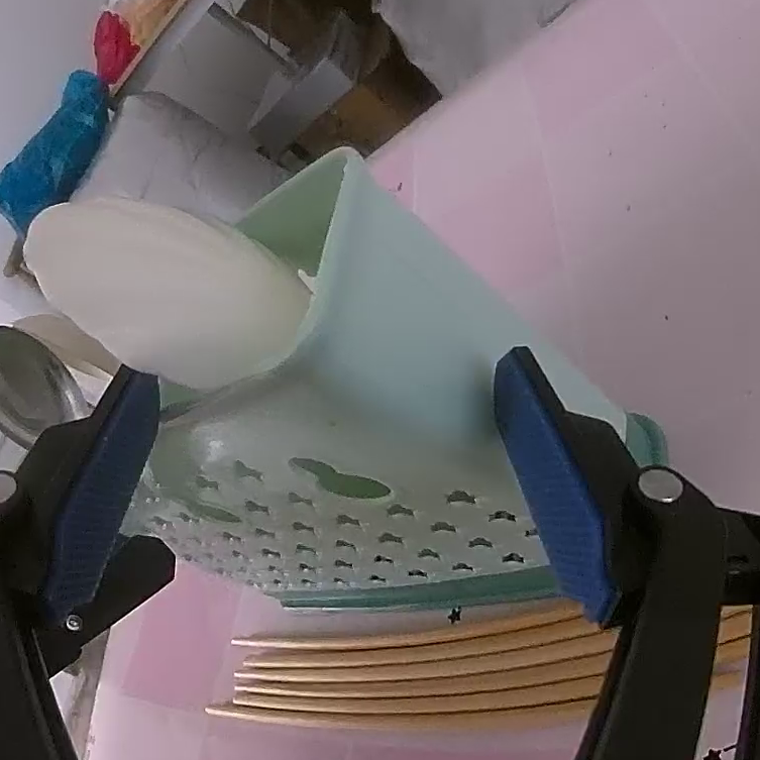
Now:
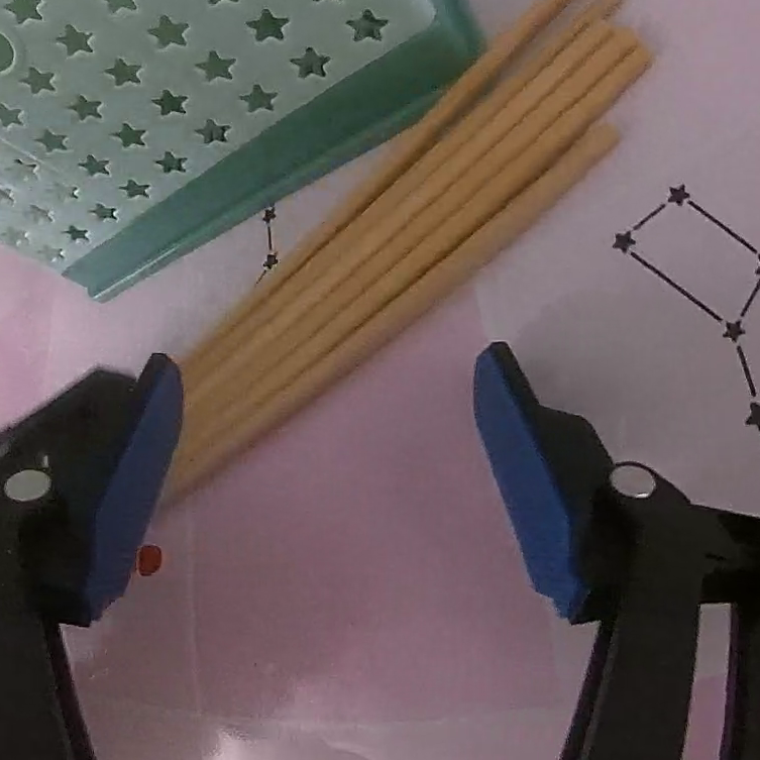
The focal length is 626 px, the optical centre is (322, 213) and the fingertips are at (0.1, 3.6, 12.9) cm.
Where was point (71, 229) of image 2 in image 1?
[274, 581]
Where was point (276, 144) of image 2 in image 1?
[468, 585]
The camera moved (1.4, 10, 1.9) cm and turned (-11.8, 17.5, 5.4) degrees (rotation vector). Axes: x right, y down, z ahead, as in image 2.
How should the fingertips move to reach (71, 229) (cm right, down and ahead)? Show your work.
In image 1: (274, 581)
Lens distortion: too large to triangulate
Depth by eye ≈ 21.4 cm
Right of the camera ≈ -9.1 cm
Down from the camera ≈ 0.6 cm
Offset = (right, down, depth) − fingertips = (-9.1, 0.6, 21.4) − (0.1, 3.6, 12.9) = (-9.2, -3.0, 8.5) cm
Is that point where the fingertips would close? no
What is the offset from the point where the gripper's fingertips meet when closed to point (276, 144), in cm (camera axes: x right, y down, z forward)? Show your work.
In image 1: (468, 585)
Lens distortion: too large to triangulate
Depth by eye ≈ 18.4 cm
Right of the camera = (x − centre x) × depth / focal length = (276 − 322) × 18.4 / 626 = -1.4 cm
Down from the camera = (y − centre y) × depth / focal length = (144 − 213) × 18.4 / 626 = -2.0 cm
Offset = (right, down, depth) − fingertips = (-1.4, -2.0, 18.4) − (0.1, 3.6, 12.9) = (-1.5, -5.6, 5.5) cm
Is that point where the fingertips would close? no
